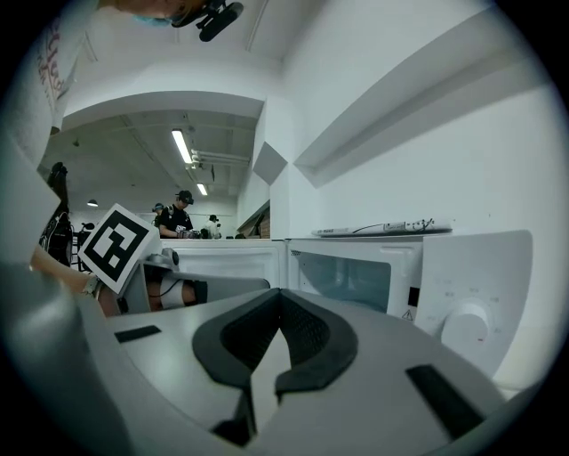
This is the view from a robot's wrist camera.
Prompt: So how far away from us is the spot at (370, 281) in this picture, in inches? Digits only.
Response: 16.1

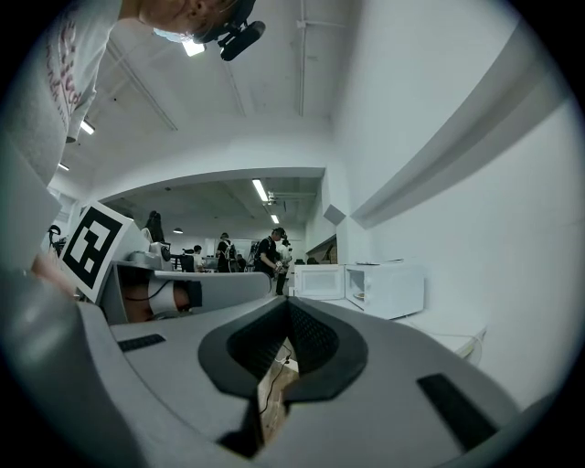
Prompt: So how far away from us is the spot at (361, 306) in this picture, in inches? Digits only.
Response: 26.4

